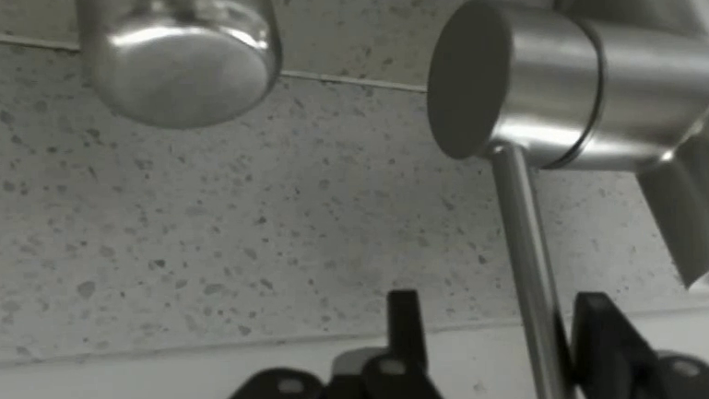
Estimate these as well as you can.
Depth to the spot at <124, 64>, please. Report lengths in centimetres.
Approximately 13.8 centimetres.
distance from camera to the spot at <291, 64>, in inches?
About 9.7 inches.
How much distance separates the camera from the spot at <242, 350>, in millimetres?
I'd estimate 190 millimetres.
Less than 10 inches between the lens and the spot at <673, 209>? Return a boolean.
true
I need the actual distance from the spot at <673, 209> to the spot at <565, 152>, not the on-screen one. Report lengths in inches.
roughly 1.7 inches
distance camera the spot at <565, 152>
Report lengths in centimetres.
Roughly 19.1 centimetres.
